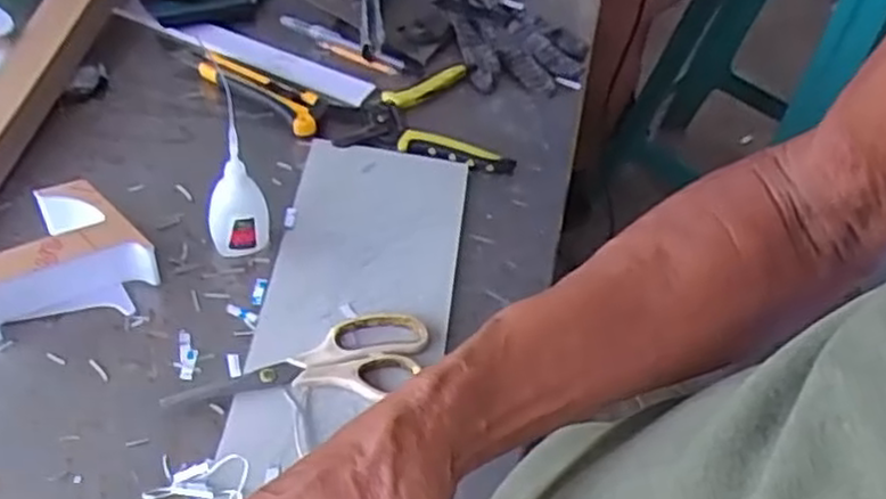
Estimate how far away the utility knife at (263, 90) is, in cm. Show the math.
Edges: (204, 51), (318, 123)
True size across the line of sight ~ 12.2 cm
Size in pixels = sqrt((318 - 204)**2 + (123 - 51)**2) = 135 px
Focal length ~ 820 px
Distance = focal length * true size / size in pixels = 820 * 12.2 / 135 = 74.1 cm
